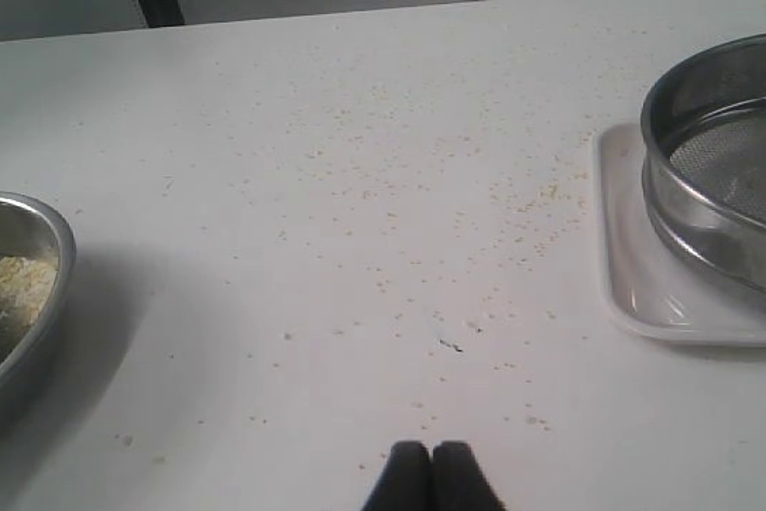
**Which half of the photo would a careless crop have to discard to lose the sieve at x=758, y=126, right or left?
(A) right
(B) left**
A

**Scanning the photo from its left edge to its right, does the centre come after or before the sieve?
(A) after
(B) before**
B

